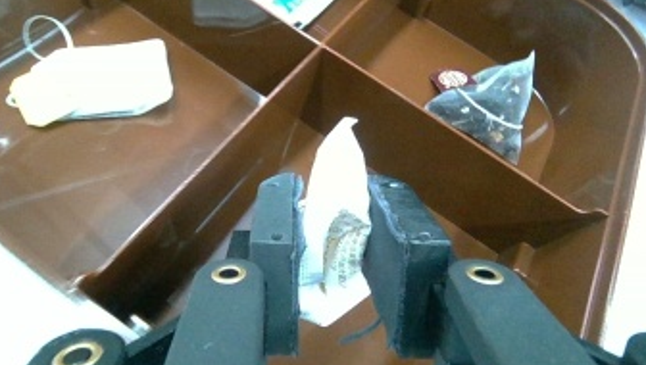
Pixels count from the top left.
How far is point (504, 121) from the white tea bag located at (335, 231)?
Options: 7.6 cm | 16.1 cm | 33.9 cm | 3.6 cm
16.1 cm
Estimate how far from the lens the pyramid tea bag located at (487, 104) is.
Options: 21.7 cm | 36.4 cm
21.7 cm
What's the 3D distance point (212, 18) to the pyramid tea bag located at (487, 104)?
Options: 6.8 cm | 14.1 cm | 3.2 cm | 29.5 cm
14.1 cm
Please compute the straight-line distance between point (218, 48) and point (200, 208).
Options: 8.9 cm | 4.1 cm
8.9 cm
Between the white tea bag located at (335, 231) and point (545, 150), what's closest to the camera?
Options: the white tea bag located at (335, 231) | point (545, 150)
the white tea bag located at (335, 231)
